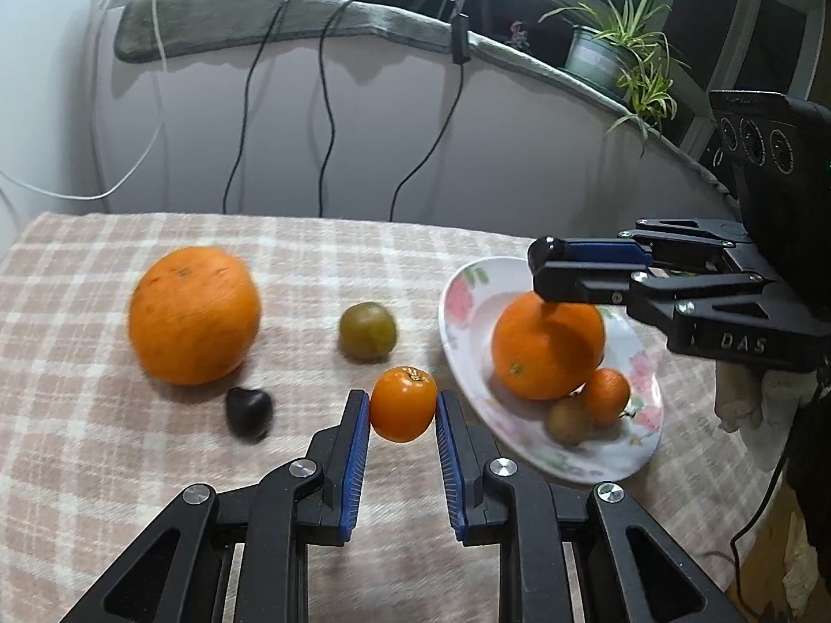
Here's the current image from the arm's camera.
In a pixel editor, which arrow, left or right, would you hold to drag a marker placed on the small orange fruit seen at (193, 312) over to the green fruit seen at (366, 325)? right
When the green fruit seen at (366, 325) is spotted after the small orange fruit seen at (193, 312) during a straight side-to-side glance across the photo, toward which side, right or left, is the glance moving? right
